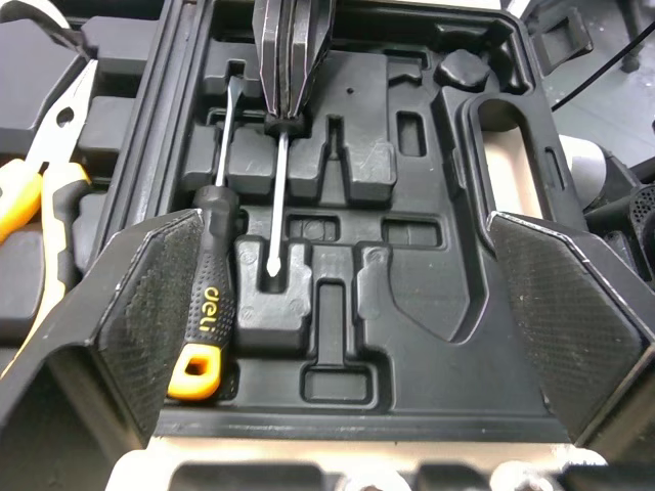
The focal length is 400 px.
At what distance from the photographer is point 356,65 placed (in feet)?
0.704

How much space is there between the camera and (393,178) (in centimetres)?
18.2

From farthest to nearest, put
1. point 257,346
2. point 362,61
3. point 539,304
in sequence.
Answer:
point 362,61
point 257,346
point 539,304

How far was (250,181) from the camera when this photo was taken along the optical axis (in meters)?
0.177

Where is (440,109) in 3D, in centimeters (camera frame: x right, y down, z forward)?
(5.9, -7.0, 20.9)

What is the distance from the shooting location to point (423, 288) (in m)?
0.169

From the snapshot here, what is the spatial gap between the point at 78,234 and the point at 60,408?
0.118 metres

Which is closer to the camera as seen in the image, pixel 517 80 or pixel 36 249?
pixel 36 249

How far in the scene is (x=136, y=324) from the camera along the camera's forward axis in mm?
65

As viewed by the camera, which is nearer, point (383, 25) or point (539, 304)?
point (539, 304)

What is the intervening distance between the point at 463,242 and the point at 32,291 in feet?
0.564

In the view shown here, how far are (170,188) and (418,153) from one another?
0.120 m

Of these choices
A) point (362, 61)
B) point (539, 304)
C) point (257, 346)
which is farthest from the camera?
point (362, 61)

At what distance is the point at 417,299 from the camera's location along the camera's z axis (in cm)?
16.6

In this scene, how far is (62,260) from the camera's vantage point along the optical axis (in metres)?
0.148

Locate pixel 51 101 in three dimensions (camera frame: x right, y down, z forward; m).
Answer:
(-0.124, -0.064, 0.179)

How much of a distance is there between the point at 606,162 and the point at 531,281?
0.360 metres

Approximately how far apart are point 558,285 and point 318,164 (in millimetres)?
127

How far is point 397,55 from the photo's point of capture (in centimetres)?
23.2

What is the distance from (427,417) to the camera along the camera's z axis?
5.40 inches

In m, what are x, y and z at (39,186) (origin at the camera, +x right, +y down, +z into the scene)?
(-0.117, -0.023, 0.161)

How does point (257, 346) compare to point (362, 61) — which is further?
point (362, 61)

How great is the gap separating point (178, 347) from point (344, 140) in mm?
134
